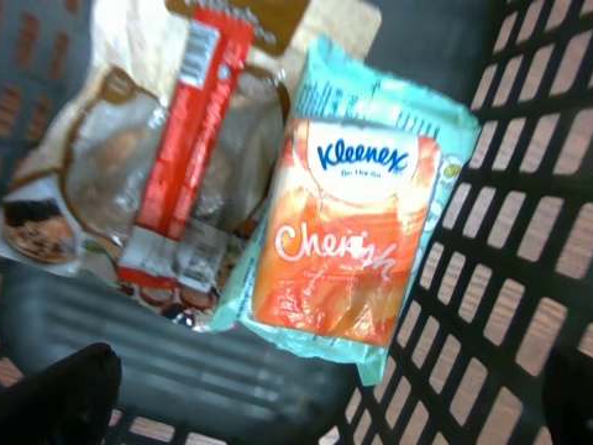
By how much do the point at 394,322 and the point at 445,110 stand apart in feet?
0.274

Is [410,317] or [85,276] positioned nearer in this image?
[410,317]

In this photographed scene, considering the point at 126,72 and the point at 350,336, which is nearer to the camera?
the point at 350,336

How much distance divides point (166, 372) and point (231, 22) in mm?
228

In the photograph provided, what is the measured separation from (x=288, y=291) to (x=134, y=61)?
0.174 m

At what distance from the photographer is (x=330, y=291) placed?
0.462 ft

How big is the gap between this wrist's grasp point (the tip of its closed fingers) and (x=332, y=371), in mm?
202

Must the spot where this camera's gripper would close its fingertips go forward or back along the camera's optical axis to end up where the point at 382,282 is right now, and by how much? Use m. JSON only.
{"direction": "forward", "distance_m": 0.043}

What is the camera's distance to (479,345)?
16.3 cm

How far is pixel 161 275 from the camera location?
23.5cm

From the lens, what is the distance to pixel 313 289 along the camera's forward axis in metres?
0.141

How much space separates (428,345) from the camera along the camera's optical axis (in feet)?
0.657

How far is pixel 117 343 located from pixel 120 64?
0.586 feet

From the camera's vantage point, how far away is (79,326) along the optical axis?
0.278 m

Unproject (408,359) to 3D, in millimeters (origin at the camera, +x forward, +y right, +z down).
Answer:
(214, 61, 74)

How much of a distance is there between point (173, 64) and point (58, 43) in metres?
0.061

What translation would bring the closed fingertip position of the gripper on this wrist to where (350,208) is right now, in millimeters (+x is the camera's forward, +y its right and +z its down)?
(38, 12, -39)

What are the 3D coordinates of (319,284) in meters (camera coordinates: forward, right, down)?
(0.140, 0.008, 0.022)

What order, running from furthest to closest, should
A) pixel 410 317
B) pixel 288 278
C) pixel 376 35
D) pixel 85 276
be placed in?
1. pixel 85 276
2. pixel 376 35
3. pixel 410 317
4. pixel 288 278

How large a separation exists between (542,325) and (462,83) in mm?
172

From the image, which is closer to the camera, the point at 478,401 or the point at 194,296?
the point at 478,401

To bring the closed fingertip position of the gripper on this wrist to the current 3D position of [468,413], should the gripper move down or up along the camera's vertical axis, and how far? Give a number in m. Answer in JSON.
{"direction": "down", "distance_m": 0.042}

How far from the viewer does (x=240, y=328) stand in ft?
0.908

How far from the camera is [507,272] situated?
0.528 feet

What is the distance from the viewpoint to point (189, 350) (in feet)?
0.920

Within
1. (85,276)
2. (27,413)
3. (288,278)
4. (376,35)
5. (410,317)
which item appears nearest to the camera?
(27,413)

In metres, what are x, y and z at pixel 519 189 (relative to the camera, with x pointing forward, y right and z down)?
(0.171, 0.099, -0.015)
